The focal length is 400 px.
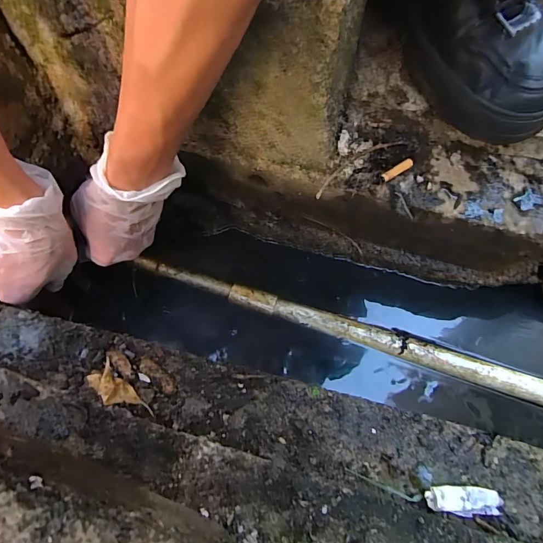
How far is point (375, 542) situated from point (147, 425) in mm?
155

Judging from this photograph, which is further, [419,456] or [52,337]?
[52,337]

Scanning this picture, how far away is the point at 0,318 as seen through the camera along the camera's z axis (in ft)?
1.032

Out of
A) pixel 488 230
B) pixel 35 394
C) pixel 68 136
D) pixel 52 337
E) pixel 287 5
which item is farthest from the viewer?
pixel 68 136

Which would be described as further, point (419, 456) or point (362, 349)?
point (362, 349)

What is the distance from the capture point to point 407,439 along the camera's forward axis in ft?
0.915

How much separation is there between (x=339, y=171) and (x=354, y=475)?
23.6cm

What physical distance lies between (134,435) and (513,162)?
378 mm

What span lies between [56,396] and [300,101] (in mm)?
266

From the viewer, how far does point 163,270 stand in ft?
1.517

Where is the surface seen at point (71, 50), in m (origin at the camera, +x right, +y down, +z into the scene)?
(-0.155, -0.171, 0.312)

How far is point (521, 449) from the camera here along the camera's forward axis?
27.5 centimetres

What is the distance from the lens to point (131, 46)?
0.202 m

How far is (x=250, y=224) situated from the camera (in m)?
0.464

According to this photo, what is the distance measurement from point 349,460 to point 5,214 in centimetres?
28.0

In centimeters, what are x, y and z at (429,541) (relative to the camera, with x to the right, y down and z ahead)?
(9.2, 15.6, 23.4)

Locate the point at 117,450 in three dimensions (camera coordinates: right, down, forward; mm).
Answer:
(-97, 113, 256)

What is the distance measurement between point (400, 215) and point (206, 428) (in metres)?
0.236

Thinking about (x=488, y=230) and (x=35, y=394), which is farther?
(x=488, y=230)

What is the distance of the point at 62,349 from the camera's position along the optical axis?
30.1 cm

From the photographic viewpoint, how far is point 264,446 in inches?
10.47

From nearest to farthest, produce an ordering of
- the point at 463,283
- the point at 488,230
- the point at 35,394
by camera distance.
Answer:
the point at 35,394
the point at 488,230
the point at 463,283

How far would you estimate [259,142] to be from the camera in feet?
1.120
